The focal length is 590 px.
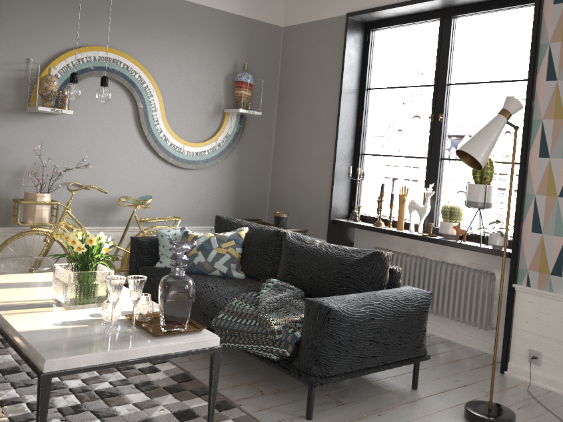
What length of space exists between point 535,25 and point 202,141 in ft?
9.84

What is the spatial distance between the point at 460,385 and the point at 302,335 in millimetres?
1201

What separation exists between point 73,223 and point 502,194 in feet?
120

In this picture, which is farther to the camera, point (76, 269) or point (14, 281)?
point (14, 281)

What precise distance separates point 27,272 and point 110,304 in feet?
5.75

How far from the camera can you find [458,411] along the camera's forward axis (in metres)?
3.23

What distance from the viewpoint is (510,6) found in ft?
13.5

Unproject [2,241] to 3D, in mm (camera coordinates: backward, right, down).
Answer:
(-4511, -2091, 228)

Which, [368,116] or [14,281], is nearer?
[14,281]

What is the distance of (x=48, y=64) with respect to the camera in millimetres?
4514

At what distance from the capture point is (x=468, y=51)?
3966 cm

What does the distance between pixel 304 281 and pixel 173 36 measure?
2.66 metres

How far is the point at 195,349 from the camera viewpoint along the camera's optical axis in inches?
96.8

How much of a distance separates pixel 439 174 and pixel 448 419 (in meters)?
2.06

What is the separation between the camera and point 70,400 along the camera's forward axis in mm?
2961

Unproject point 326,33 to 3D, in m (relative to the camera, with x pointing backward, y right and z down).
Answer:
(-5.35, 0.41, -1.64)

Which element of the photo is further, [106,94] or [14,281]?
[14,281]

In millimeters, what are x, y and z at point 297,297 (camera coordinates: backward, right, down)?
(-3505, 95, 506)

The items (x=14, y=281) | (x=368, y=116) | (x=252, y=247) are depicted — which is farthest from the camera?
(x=368, y=116)

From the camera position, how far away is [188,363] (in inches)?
144

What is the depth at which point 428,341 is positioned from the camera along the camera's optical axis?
449cm

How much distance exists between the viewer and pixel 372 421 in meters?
3.03

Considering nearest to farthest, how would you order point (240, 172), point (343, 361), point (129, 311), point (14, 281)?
point (129, 311) < point (343, 361) < point (14, 281) < point (240, 172)
